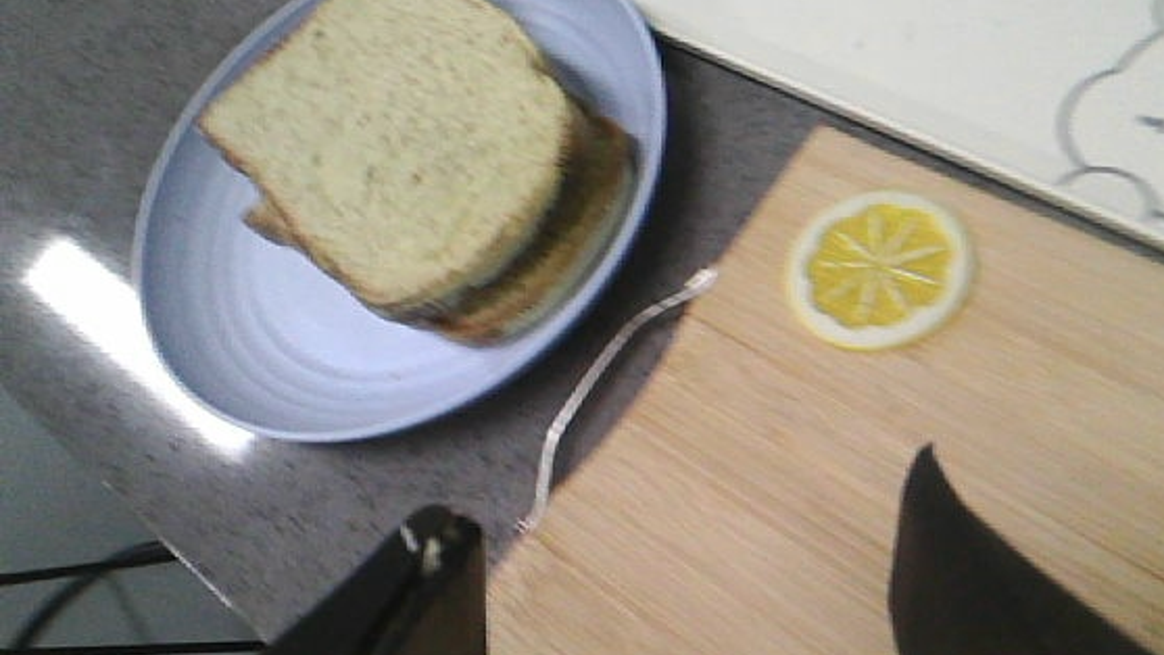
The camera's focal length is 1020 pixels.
Operator: Image-space vertical direction needed to move the bread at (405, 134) onto the plate at (253, 328): up or down?
Robot: Down.
Operator: Which direction must the bread be moved, horizontally, to be centred in the photograph?
Robot: Right.
Operator: I'm curious, is the bread narrower than 2.1 in? Write 1 for yes and 0 for no.
Robot: 0
